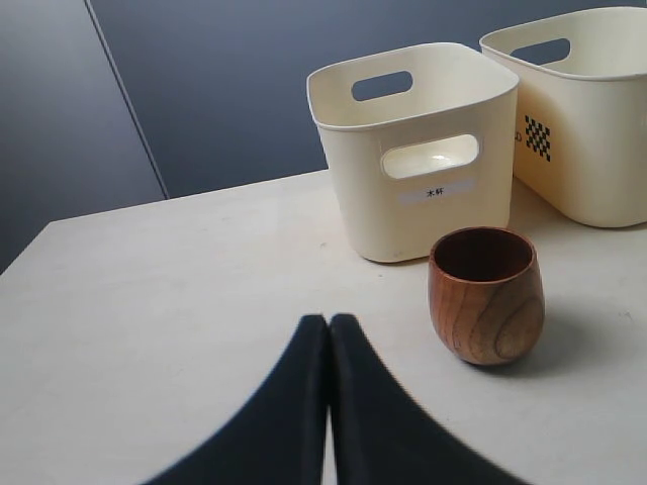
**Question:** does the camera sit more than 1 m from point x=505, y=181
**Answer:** nope

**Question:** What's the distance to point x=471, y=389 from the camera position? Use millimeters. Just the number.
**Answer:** 350

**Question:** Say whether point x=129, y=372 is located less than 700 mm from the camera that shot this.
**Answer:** yep

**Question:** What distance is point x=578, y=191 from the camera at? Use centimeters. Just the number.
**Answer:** 48

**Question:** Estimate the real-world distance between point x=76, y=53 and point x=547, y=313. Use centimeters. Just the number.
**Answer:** 98

